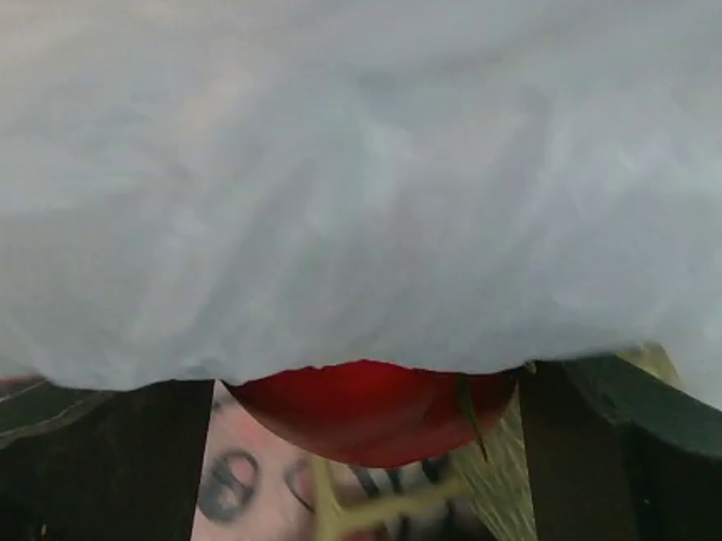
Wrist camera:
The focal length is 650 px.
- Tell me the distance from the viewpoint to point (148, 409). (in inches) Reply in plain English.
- Along the camera's viewing axis, point (148, 409) is 3.9 inches out.
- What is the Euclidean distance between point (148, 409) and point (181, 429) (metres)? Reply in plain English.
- The Euclidean distance from point (148, 409) to point (181, 429) measures 0.015 metres.
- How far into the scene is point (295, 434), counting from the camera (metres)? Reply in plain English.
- Point (295, 434) lies at roughly 0.121 metres from the camera.
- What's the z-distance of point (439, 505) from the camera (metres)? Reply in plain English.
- The estimated depth of point (439, 505) from the camera is 0.259 metres.
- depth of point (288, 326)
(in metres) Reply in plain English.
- The camera is separated from point (288, 326) by 0.111 metres.
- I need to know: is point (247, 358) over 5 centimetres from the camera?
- Yes.
